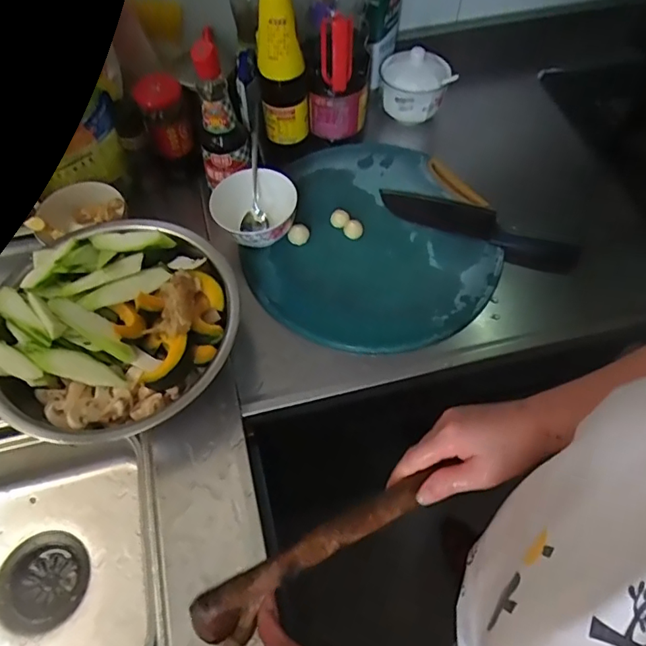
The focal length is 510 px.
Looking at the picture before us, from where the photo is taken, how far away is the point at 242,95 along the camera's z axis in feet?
2.155

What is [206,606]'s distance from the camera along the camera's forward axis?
14.78 inches

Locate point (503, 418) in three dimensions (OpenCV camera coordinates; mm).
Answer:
(151, 80, 429)

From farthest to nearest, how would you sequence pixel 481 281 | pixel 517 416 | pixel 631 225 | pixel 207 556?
pixel 631 225 > pixel 481 281 > pixel 207 556 > pixel 517 416

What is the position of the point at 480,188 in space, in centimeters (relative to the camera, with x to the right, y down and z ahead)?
(27.0, -22.9, 87.6)

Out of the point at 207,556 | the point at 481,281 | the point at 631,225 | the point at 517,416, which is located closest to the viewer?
the point at 517,416

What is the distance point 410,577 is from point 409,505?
2.144ft

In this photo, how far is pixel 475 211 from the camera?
28.11 inches

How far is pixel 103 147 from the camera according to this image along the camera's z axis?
68.2 cm

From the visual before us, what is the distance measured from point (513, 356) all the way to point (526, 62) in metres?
0.505

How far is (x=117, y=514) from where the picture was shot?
660 millimetres

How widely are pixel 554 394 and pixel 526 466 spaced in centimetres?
6.5

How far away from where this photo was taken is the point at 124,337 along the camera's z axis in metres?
0.546

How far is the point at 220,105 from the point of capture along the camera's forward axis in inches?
24.69

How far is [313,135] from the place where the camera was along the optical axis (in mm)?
776

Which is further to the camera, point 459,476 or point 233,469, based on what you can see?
point 233,469

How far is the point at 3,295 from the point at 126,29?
407 mm

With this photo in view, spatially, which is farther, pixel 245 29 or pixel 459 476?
pixel 245 29

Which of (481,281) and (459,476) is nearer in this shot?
(459,476)

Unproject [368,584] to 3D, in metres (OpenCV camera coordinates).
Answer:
(0.092, 0.530, 1.041)

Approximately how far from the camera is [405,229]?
70.3 centimetres

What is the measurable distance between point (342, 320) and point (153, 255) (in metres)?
0.238

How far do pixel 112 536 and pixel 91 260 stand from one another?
34.8 cm
